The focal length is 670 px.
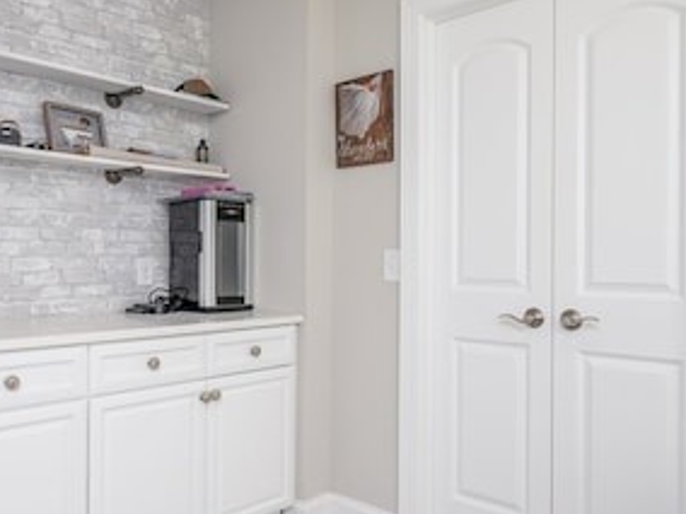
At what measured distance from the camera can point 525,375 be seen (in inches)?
96.1

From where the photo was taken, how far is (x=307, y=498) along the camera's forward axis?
2.79 meters

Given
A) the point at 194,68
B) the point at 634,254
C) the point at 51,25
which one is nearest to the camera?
the point at 634,254

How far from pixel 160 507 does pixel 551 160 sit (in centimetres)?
180

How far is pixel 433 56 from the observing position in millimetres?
2653

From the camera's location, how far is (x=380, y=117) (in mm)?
2719

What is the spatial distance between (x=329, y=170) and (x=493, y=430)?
1.25m

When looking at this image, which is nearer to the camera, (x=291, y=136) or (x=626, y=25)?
(x=626, y=25)

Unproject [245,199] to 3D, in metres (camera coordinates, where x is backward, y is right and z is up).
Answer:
(-2.87, -0.44, 0.25)

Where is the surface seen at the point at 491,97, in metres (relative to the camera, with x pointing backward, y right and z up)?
(-2.52, 0.53, 0.58)

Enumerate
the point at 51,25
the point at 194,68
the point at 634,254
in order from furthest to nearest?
1. the point at 194,68
2. the point at 51,25
3. the point at 634,254

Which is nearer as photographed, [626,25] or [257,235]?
[626,25]

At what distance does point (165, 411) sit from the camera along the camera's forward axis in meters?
2.26

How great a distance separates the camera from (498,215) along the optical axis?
250 centimetres

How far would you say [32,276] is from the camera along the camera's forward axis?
2.49 meters

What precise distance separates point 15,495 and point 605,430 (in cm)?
185

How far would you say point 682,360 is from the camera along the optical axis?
2.11 meters

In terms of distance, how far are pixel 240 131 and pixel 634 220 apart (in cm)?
170

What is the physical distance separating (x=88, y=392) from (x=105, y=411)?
9 cm

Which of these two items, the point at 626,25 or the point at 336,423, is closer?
the point at 626,25

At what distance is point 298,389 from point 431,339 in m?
0.61

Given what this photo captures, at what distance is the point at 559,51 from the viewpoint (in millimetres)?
2360

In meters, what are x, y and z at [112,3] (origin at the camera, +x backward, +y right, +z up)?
(-2.82, -1.00, 1.09)
